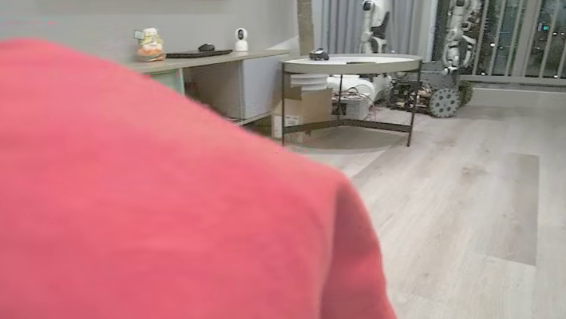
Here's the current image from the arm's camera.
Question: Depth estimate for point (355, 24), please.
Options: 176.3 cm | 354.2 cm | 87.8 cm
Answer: 354.2 cm

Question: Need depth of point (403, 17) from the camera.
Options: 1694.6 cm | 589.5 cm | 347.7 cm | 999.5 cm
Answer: 347.7 cm

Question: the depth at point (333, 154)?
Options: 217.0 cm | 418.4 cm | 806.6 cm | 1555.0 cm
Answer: 217.0 cm

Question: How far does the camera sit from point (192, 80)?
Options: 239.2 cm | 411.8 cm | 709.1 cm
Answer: 239.2 cm

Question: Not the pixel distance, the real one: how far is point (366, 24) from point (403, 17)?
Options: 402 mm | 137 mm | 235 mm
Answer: 402 mm

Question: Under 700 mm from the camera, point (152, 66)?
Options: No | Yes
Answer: No

